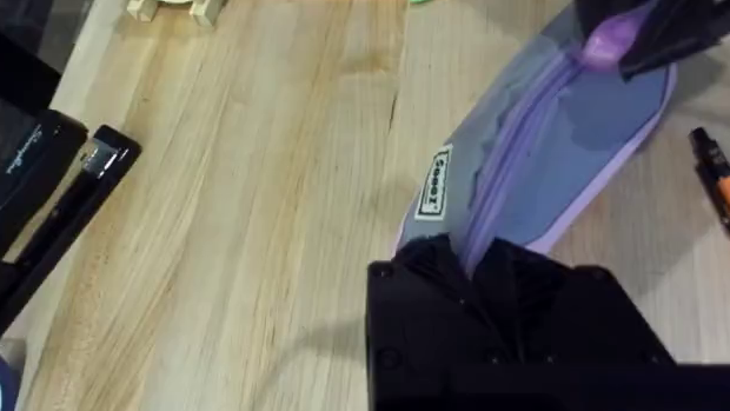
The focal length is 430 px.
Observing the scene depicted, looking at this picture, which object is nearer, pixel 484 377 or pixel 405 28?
pixel 484 377

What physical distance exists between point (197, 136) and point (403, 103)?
0.165 m

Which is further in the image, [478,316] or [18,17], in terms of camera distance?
[18,17]

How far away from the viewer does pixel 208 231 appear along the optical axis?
0.309m

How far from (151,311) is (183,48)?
0.741 ft

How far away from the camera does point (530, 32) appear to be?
309mm

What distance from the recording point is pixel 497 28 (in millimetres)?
317

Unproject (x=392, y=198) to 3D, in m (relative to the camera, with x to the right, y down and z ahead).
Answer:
(0.019, -0.005, 0.288)

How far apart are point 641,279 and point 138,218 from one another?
340mm

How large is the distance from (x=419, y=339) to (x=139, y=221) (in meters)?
0.281

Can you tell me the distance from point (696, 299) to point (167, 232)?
13.28 inches

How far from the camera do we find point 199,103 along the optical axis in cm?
35.1

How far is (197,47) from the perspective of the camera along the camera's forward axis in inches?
14.69

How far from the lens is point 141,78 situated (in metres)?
0.375

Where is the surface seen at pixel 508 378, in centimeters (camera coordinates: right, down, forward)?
(3.1, 3.7, 9.3)

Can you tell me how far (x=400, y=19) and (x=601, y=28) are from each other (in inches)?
8.02

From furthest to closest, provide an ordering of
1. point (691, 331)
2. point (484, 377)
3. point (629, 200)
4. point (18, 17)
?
point (18, 17), point (629, 200), point (691, 331), point (484, 377)

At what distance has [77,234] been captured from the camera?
33.0 centimetres

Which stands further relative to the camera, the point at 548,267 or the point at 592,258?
the point at 592,258

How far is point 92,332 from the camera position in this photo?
30.0 centimetres

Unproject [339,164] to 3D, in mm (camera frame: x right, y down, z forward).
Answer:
(-18, -29, 306)

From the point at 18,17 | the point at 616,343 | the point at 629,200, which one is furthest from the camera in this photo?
the point at 18,17

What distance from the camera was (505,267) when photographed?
0.494ft
